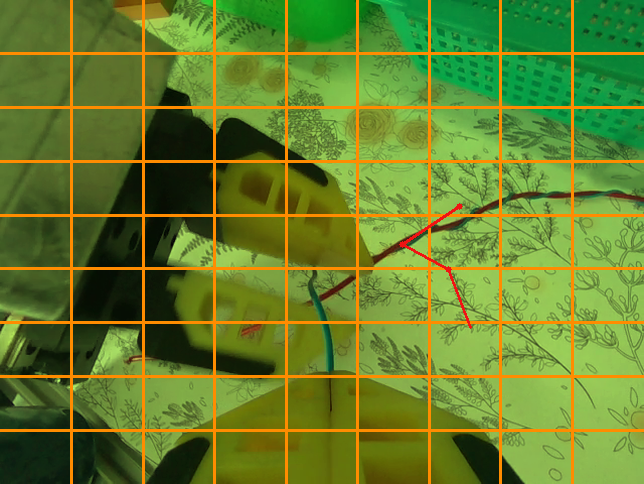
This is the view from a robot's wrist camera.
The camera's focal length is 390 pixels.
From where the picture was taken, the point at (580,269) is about 0.250 m away.
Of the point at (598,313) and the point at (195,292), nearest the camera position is the point at (195,292).
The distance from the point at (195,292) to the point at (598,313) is 0.246 m.
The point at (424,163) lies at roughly 0.301 m from the camera.
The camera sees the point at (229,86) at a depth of 0.377 m.
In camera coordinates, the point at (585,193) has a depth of 0.263 m.
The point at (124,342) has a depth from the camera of 0.318 m.
